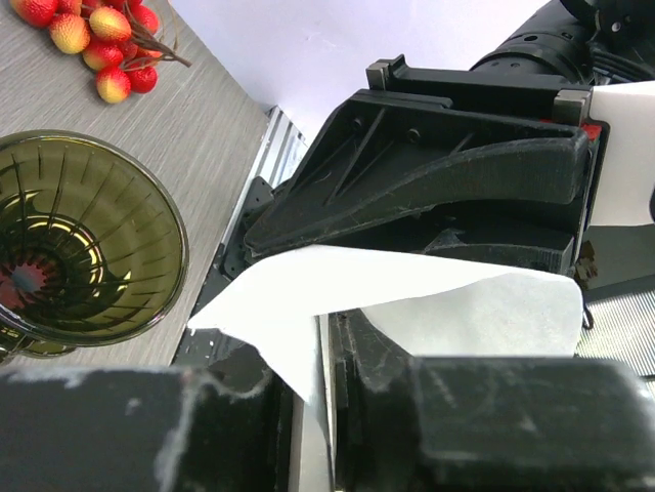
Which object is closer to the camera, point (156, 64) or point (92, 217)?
point (92, 217)

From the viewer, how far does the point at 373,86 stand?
175mm

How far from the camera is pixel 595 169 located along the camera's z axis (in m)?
0.143

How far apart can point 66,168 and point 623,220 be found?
0.255m

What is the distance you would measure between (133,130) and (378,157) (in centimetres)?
43.0

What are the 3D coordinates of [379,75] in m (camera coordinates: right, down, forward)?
(0.021, -0.073, 0.169)

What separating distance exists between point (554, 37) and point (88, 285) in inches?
10.83

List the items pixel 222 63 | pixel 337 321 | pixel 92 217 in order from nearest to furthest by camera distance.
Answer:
pixel 337 321 → pixel 92 217 → pixel 222 63

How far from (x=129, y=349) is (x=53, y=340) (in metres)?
0.255

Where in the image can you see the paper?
(409, 297)

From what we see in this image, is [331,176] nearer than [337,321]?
No

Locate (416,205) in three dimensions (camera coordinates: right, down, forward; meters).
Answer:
(0.031, -0.015, 0.143)

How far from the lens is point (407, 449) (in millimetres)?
35

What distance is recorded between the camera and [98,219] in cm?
23.1

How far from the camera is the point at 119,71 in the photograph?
45.6 centimetres

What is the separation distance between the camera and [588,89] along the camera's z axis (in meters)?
0.128

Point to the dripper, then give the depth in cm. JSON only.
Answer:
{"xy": [83, 247], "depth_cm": 23.6}

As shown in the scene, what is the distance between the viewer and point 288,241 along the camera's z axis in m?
0.149

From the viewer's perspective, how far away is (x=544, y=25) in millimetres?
192
